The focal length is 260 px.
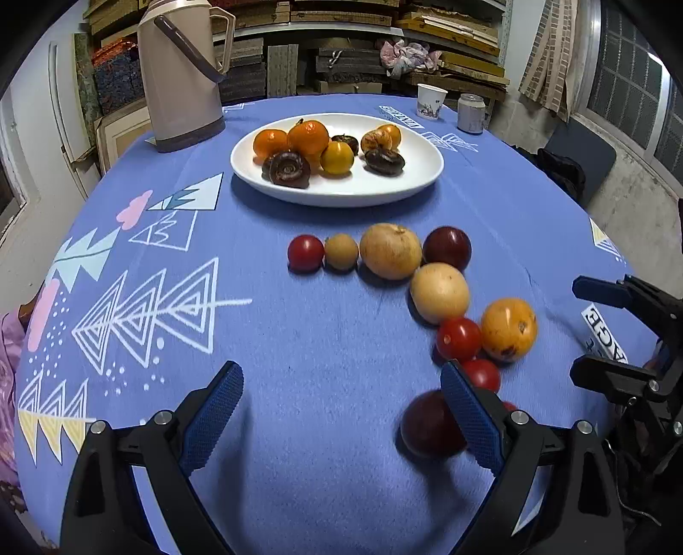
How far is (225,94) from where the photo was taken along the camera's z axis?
1009 mm

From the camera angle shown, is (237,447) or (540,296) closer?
(237,447)

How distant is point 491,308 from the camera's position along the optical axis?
6.10 inches

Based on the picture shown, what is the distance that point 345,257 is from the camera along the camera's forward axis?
188 mm

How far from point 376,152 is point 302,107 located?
36.9 centimetres

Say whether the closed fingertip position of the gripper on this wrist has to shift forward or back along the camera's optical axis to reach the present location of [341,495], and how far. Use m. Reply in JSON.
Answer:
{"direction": "back", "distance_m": 0.023}

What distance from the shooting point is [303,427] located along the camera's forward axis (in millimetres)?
132

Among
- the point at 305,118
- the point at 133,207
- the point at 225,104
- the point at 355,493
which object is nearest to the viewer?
the point at 355,493

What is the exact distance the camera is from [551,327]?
0.577ft

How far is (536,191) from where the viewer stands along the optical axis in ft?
1.086

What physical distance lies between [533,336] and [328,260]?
157 millimetres

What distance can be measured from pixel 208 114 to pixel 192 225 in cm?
32.1

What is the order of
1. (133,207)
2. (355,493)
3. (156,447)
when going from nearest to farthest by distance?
(156,447)
(355,493)
(133,207)

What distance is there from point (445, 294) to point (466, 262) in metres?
0.049

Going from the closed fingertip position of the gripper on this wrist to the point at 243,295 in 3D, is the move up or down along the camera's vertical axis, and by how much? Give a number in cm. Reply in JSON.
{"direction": "up", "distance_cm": 3.1}

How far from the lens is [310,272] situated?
0.662ft

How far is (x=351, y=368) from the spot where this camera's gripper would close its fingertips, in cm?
3.0

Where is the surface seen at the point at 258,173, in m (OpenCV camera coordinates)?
(-0.100, -0.139, 0.278)

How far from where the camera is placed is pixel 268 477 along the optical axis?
0.112m

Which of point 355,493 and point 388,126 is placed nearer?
point 355,493

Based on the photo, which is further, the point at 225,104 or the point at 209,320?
the point at 225,104

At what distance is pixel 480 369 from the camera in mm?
131

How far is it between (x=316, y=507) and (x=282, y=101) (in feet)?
2.460

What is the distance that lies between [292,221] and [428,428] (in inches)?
8.05

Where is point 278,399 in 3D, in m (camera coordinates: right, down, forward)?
(-0.038, 0.064, 0.141)

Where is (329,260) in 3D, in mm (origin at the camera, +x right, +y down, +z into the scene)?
(-9, -22, 191)

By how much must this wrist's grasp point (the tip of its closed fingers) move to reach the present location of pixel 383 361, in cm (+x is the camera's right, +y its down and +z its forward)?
(2.6, 1.0, 2.9)
